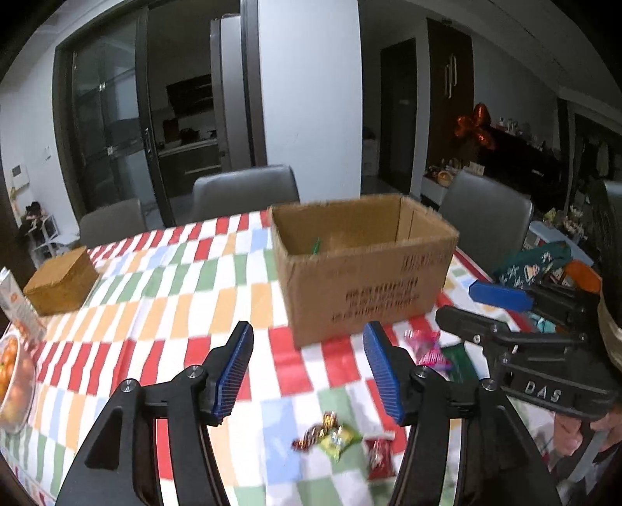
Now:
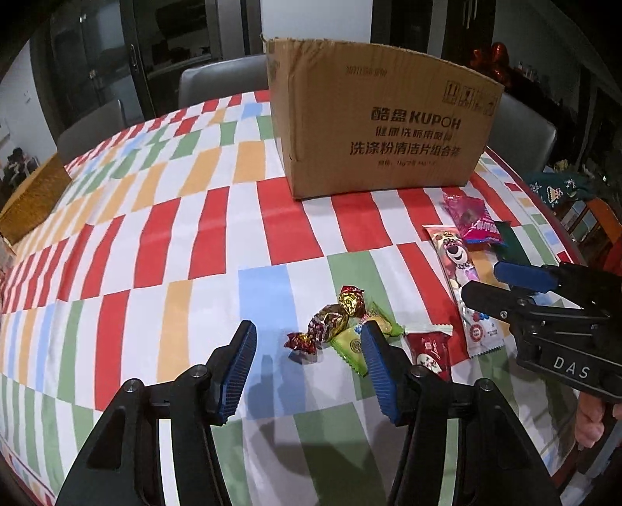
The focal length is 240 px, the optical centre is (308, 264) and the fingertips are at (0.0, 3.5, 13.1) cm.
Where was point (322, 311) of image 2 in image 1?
[312, 429]
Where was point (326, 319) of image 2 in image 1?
[314, 430]
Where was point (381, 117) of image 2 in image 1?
[353, 296]
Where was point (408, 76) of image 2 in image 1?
[372, 265]
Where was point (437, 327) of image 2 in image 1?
[384, 436]
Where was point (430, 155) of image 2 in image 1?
[394, 306]
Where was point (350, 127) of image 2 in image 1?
[331, 306]
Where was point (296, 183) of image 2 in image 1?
[295, 340]
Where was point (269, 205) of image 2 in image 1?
[278, 351]
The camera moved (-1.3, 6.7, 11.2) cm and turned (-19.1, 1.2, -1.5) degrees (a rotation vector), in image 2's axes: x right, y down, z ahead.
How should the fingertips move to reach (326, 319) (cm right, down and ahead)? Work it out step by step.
In image 1: (314, 430)
Lens distortion: noticeable, but triangulation still works here
Without the rotation = (314, 430) rotated by (19.1, -1.2, 1.5) degrees = (306, 331)
Parallax in x = 306 - 326 = -20 px
Pixels from centre = 306 - 308 = -2 px
Depth = (focal length × move right - pixels from centre × move ahead) / parallax = (240 × (-1.3) - (-2) × 11.2) / (-20) = (-312 - (-22.4)) / (-20) = -289.6 / (-20) = 14.5 cm
Right of the camera = (x - centre x) × depth / focal length = (326 - 308) × 14.5 / 240 = 1.1 cm
Down from the camera = (y - centre y) × depth / focal length = (319 - 264) × 14.5 / 240 = 3.3 cm
From the fingertips = (right, down, depth) - fingertips = (1.1, 3.3, 14.5) - (0.0, 3.5, 13.1) = (1.1, -0.2, 1.4) cm
Is that point where the fingertips would close? maybe
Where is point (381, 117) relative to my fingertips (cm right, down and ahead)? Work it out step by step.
In image 1: (353, 296)
Lens distortion: too large to triangulate
Depth by eye ≈ 16.4 cm
Right of the camera ≈ 6.0 cm
Down from the camera ≈ -12.2 cm
From the fingertips = (right, down, depth) - fingertips = (6.0, -12.2, 16.4) - (0.0, 3.5, 13.1) = (6.0, -15.7, 3.3) cm
Is that point where the fingertips would close? no
